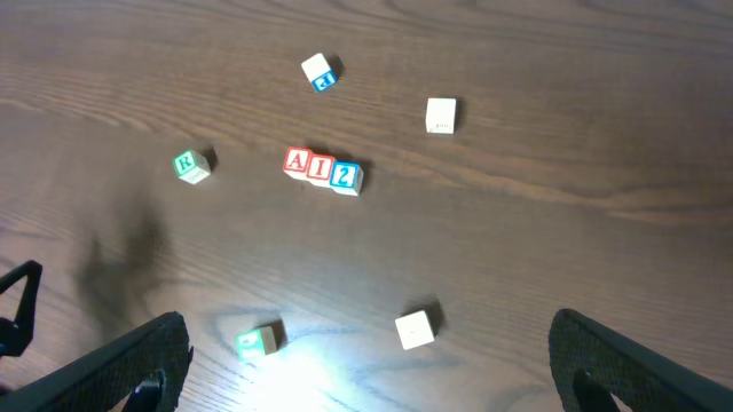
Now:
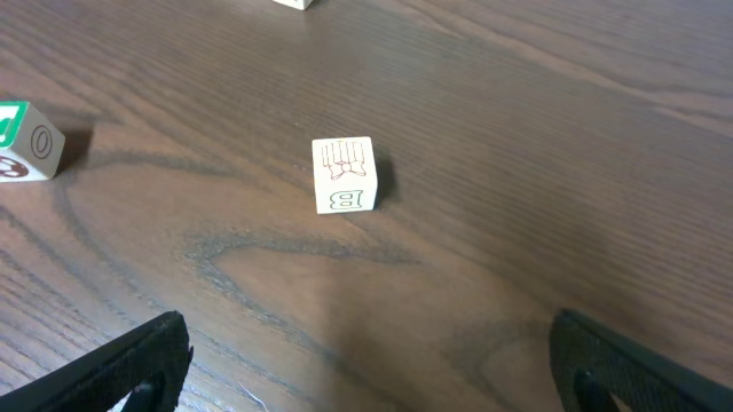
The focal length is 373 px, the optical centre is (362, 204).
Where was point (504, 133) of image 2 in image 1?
[502, 264]
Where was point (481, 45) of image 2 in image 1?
[479, 190]
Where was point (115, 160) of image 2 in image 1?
[299, 335]
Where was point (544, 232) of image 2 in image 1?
[533, 330]
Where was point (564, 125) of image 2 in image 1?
[541, 246]
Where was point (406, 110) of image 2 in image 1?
[439, 262]
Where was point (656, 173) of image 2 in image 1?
[606, 269]
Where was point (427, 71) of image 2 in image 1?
[447, 226]
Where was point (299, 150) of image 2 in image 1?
[387, 307]
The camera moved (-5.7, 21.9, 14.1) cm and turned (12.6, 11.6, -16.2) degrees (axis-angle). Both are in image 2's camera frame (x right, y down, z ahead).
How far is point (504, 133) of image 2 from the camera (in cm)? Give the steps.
In image 1: (502, 264)
Lens distortion: small
Corrected for the turn = (502, 264) rotated by (-12.6, -11.6, 16.2) degrees = (394, 374)
Parallax in y = 374 − 133 = 241 px
Pixels from centre = 374 − 204 = 170 px
Depth = (focal length × move down − pixels from centre × move ahead) ÷ parallax = (373 × 21.9 − 170 × 14.1) ÷ 241 = (8168.7 − 2397) ÷ 241 = 5771.7 ÷ 241 = 23.9 cm
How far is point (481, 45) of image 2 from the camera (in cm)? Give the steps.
In image 1: (479, 190)
Lens distortion: small
Corrected for the turn = (479, 190) rotated by (-12.6, -11.6, 16.2) degrees = (390, 293)
Parallax in y = 293 − 45 = 248 px
Pixels from centre = 293 − 204 = 89 px
Depth = (focal length × move down − pixels from centre × move ahead) ÷ parallax = (373 × 21.9 − 89 × 14.1) ÷ 248 = (8168.7 − 1254.9) ÷ 248 = 6913.8 ÷ 248 = 27.9 cm
